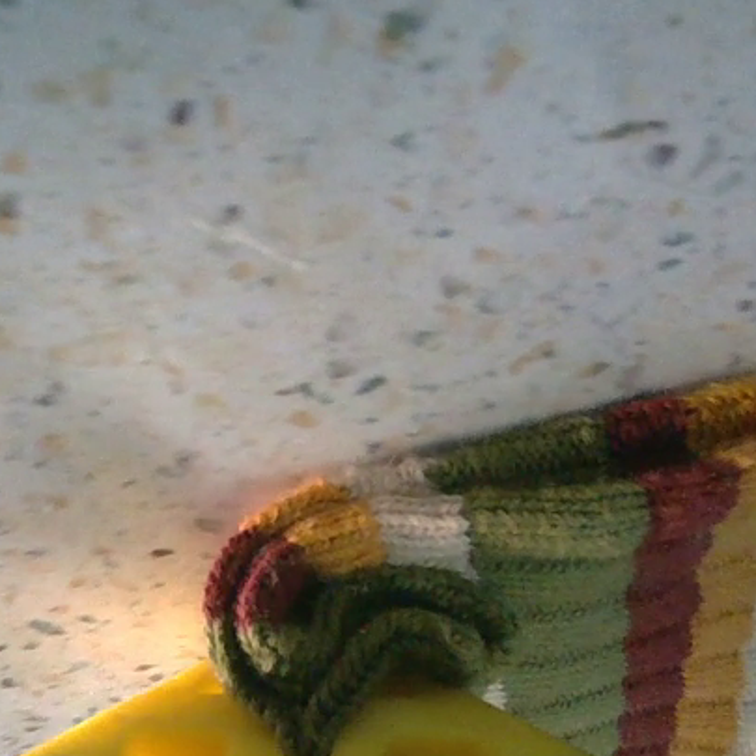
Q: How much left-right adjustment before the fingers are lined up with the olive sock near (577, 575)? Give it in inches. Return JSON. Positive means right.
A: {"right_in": 1.3}
